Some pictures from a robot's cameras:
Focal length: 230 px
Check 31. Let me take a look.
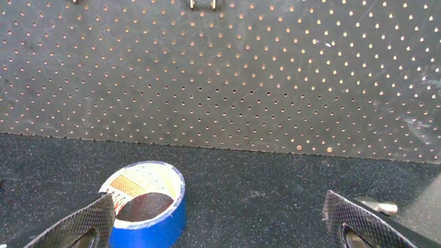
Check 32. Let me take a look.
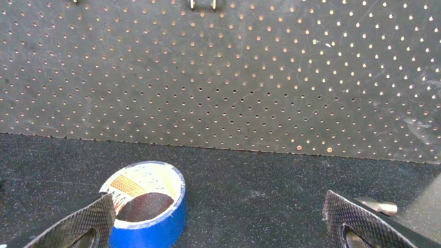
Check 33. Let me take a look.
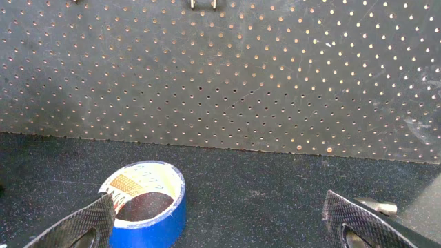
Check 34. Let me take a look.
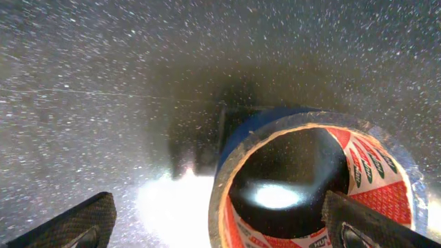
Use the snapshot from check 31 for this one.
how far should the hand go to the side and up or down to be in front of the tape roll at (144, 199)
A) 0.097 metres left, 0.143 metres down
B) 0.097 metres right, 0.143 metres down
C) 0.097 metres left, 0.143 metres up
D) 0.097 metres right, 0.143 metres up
A) 0.097 metres left, 0.143 metres down
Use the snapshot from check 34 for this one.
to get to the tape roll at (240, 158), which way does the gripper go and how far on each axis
0.008 metres right, 0.020 metres up, 0.000 metres forward
